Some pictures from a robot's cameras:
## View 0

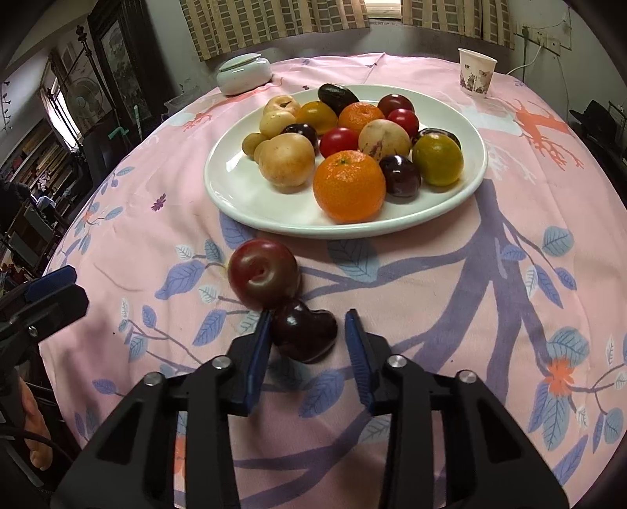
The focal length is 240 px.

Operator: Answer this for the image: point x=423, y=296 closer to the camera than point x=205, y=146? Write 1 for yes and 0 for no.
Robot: 1
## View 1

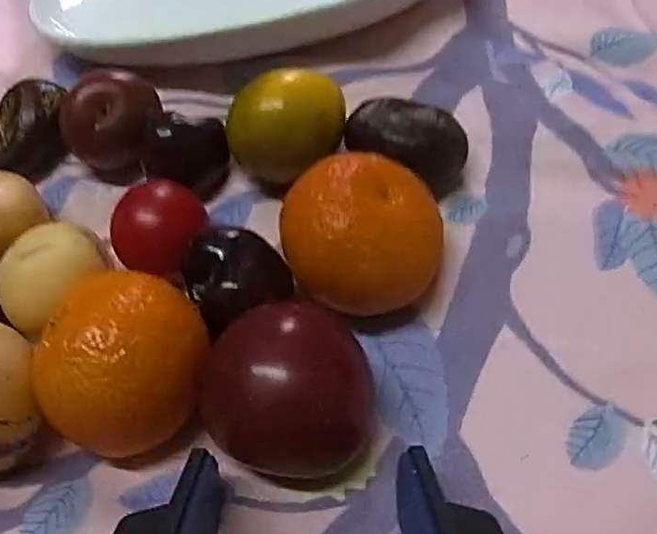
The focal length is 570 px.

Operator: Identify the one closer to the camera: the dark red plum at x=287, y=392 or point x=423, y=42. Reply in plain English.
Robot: That's the dark red plum at x=287, y=392.
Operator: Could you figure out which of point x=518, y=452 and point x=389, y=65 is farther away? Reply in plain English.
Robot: My answer is point x=389, y=65.
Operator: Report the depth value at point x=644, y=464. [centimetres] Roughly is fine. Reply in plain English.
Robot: Looks like 12 centimeters.
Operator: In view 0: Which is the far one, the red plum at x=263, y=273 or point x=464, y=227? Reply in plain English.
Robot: Point x=464, y=227 is the farther one.
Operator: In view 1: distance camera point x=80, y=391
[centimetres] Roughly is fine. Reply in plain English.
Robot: About 12 centimeters from the camera.
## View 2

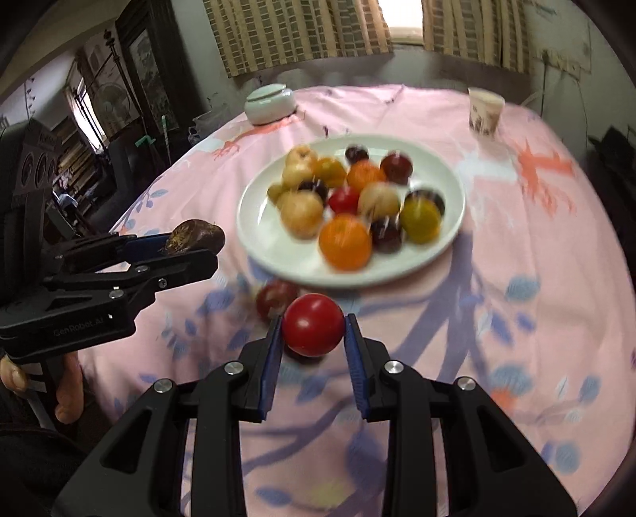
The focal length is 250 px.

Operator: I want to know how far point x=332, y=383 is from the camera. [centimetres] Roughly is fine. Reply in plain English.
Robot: Maybe 16 centimeters.
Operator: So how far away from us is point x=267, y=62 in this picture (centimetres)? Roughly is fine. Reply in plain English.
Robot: The camera is 95 centimeters from point x=267, y=62.
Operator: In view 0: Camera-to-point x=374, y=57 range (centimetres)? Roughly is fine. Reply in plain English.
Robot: I'd estimate 44 centimeters.
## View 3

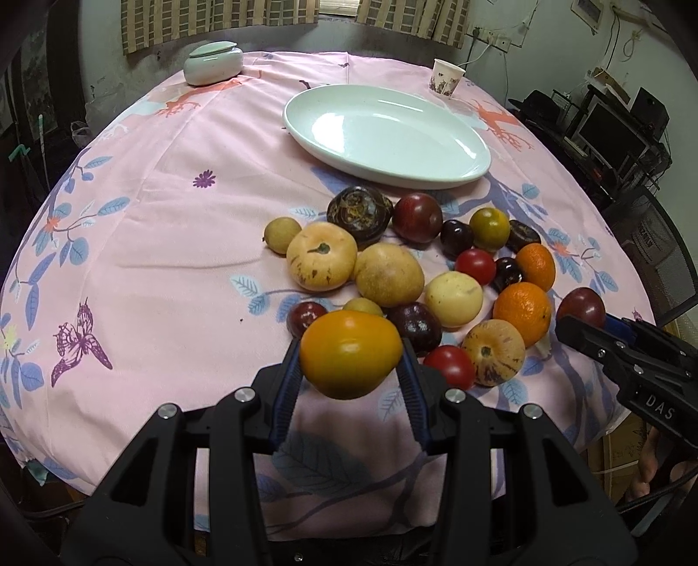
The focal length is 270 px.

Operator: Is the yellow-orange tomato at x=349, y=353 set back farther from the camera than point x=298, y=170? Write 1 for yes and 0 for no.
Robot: 0
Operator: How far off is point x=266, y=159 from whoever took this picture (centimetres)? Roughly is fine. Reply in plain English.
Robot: 25 centimeters from the camera.
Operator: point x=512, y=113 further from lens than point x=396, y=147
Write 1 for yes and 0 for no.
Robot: 1
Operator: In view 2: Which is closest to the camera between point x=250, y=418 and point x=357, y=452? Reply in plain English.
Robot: Point x=250, y=418 is nearer the lens.
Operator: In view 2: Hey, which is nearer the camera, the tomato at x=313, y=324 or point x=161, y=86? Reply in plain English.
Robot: I'd say the tomato at x=313, y=324.
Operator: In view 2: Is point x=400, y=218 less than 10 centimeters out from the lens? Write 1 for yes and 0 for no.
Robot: 0
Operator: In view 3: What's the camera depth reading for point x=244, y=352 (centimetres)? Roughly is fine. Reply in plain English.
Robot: About 15 centimeters from the camera.
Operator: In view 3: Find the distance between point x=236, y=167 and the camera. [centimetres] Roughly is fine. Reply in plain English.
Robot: 24 centimeters.
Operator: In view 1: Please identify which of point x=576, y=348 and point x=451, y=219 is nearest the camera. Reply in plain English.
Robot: Point x=576, y=348 is closer to the camera.
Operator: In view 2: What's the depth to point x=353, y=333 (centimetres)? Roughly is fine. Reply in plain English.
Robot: Depth: 10 centimeters.
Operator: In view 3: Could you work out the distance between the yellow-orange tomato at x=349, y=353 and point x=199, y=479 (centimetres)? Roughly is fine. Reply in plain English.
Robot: They're about 11 centimeters apart.
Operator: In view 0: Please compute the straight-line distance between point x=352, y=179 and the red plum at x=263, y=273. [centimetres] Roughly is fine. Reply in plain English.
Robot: Around 7 centimeters.
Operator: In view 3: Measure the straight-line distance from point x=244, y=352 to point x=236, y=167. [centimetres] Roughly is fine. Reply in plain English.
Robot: 19 centimeters
